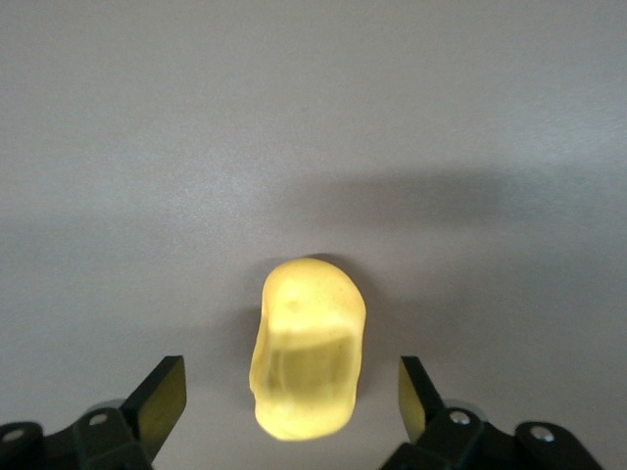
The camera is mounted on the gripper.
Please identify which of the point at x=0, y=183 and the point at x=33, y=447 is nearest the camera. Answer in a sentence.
The point at x=33, y=447 is nearer the lens.
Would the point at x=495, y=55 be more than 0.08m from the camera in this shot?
Yes
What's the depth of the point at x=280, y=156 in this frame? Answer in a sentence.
The point at x=280, y=156 sits about 0.209m away.
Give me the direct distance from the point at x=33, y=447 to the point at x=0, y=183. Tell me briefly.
~0.188m
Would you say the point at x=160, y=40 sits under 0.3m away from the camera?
Yes
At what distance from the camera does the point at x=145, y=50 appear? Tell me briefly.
About 0.208m.
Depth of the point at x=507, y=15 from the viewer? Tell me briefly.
About 0.194m.
